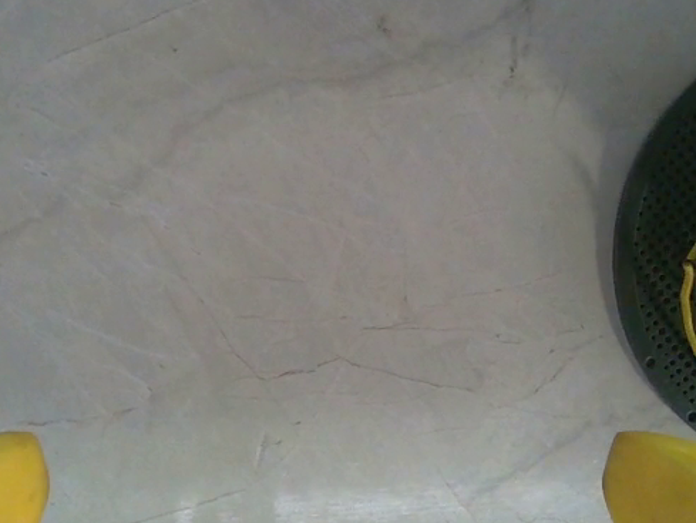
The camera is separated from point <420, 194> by 239 mm.
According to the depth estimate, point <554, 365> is 248 mm from the camera.
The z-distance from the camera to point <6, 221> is 228 mm.
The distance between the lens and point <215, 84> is 230 mm.
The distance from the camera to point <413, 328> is 243 mm.
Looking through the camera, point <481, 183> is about 241 mm away.
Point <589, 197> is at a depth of 244 mm.
